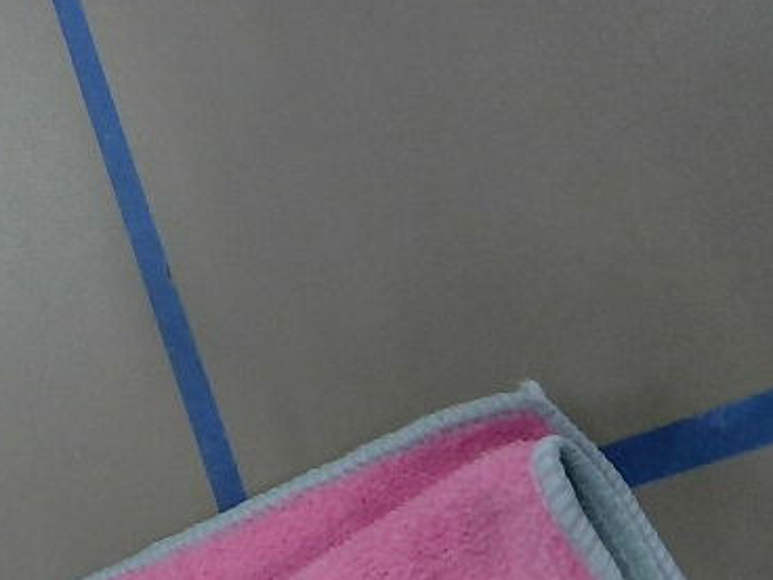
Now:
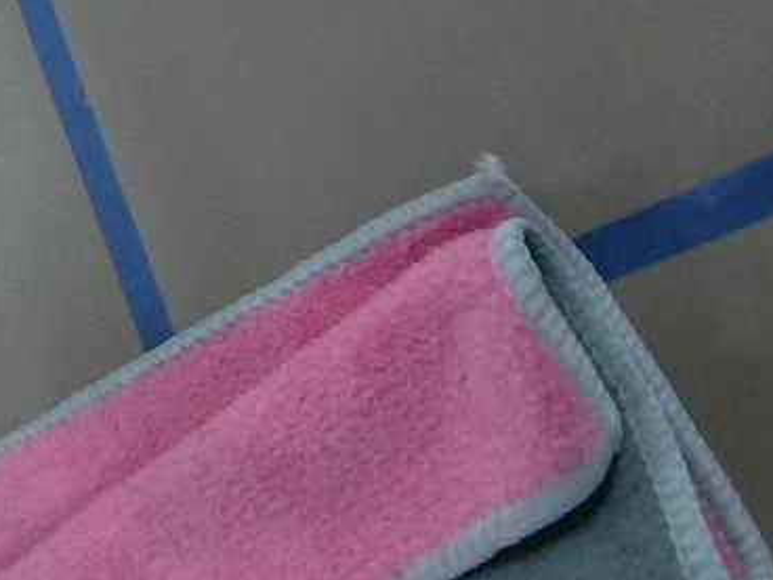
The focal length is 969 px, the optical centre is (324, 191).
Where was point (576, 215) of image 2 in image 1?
[606, 426]
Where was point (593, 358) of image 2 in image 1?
[619, 560]
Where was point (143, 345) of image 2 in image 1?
[218, 505]
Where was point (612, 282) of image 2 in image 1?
[637, 489]
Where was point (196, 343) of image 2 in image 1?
[266, 509]
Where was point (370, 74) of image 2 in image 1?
[426, 283]
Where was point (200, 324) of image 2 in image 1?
[270, 492]
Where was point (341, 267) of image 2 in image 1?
[398, 453]
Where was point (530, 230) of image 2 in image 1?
[565, 446]
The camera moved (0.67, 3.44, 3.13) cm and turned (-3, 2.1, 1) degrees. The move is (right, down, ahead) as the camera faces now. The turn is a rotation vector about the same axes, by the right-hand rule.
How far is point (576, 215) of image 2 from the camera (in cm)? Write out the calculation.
Same point in image 1: (606, 426)
Lens distortion: small
With the camera's turn undone = (606, 426) rotated by (3, -2.1, -1) degrees = (569, 366)
Disparity in y = 366 - 215 = 151 px
Pixels from centre = 366 - 191 = 175 px
Depth = (focal length · move down - pixels from centre · move ahead) / disparity = (969 · 3.44 - 175 · 3.13) / 151 = (3333.36 - 547.75) / 151 = 2785.61 / 151 = 18.4 cm
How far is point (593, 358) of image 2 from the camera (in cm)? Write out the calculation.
Same point in image 1: (619, 560)
Lens distortion: small
With the camera's turn undone = (619, 560) rotated by (3, -2.1, -1) degrees = (581, 495)
Disparity in y = 495 - 358 = 137 px
Pixels from centre = 495 - 191 = 304 px
Depth = (focal length · move down - pixels from centre · move ahead) / disparity = (969 · 3.44 - 304 · 3.13) / 137 = (3333.36 - 951.52) / 137 = 2381.84 / 137 = 17.4 cm
